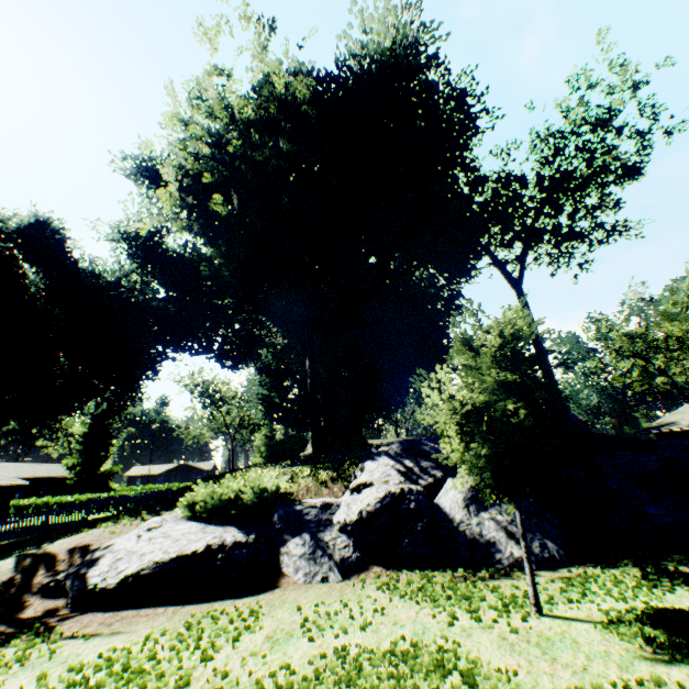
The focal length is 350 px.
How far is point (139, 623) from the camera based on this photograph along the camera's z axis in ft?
19.4

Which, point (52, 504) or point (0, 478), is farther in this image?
point (52, 504)

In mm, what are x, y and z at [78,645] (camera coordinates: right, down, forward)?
(-4005, 4542, 5252)

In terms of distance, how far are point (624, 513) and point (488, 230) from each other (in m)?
20.2

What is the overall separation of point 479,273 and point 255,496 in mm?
25767

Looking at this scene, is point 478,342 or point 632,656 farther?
point 478,342

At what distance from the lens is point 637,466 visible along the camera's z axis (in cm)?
1064

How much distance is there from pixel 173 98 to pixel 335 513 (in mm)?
26004

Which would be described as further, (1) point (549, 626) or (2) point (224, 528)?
(2) point (224, 528)

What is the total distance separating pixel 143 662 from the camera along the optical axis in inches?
180

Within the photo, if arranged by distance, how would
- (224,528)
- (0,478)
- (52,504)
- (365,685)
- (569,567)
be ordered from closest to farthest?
(365,685) → (569,567) → (224,528) → (0,478) → (52,504)

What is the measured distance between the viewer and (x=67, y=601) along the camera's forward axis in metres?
6.97

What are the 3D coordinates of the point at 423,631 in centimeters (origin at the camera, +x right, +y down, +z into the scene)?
(113, 412, 502)

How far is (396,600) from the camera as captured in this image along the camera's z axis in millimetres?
6204

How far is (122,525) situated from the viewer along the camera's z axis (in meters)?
9.99

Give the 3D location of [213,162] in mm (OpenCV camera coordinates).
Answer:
(-7853, -10931, 21155)

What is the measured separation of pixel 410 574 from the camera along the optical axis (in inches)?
292

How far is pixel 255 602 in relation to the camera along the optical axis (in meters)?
6.53

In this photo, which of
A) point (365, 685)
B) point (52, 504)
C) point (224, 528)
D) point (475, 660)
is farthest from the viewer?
point (52, 504)

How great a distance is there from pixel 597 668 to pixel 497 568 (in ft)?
12.6

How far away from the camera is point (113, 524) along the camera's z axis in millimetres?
10134

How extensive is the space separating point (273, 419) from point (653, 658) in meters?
36.4

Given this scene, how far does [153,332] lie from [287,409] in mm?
17811
